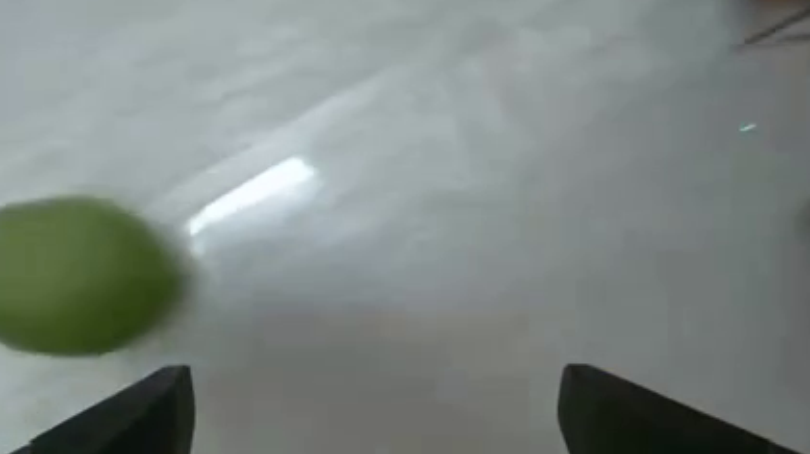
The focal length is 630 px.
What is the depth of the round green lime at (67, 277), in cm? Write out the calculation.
True span ~ 4.2 cm
Opposite edges: (67, 197), (67, 354)
Span in pixels = 354 - 197 = 157 px
Depth = focal length * true span / span in pixels = 630 * 4.2 / 157 = 16.9 cm
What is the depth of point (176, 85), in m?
0.205
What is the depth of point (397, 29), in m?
0.210
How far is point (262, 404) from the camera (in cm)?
20.9
